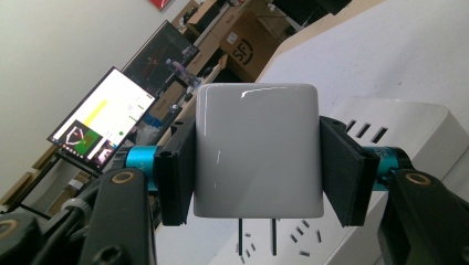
If the robot picked up the white rectangular multi-socket power strip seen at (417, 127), it would carry it to the glossy white square plug adapter by moving it to the left in the frame.
Pushing the white rectangular multi-socket power strip to the glossy white square plug adapter moves it, in depth from the camera, closer
Toward the glossy white square plug adapter, the white rectangular multi-socket power strip must move in the image in this vertical direction: down.
